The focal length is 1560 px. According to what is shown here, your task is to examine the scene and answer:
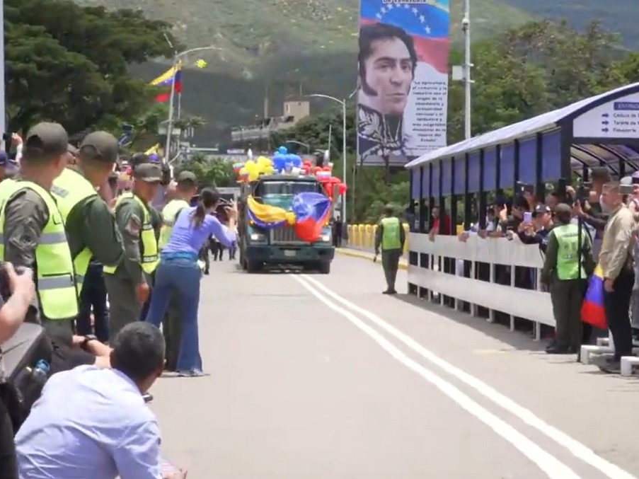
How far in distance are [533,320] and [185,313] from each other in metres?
6.93

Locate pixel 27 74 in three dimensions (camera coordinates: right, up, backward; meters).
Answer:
(-7.98, 4.50, -42.30)

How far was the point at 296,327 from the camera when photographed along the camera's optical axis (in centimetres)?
2158

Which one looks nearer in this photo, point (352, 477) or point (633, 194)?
point (352, 477)

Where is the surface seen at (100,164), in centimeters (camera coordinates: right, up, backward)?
(-144, 49, -1019)

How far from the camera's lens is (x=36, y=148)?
8034mm

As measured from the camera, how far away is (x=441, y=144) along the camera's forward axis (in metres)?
56.3

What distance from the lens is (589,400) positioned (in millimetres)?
13065

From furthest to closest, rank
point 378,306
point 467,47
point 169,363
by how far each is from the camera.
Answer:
point 467,47 > point 378,306 > point 169,363

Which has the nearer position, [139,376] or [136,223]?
[139,376]

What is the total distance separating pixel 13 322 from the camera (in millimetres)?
4777

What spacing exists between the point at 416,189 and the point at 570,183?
1379cm

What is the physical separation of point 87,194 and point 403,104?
46568 mm

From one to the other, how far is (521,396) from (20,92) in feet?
104

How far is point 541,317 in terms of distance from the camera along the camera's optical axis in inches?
749

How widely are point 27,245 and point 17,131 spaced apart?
35.5m

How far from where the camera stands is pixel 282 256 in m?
42.7

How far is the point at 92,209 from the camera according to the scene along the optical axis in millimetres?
9755

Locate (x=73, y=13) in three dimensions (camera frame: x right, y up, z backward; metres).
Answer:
(-7.29, 6.72, -46.01)

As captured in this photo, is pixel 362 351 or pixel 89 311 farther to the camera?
pixel 362 351

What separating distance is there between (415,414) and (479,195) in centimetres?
1363

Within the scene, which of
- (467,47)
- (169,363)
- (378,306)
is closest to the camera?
(169,363)

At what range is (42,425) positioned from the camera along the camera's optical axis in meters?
5.33
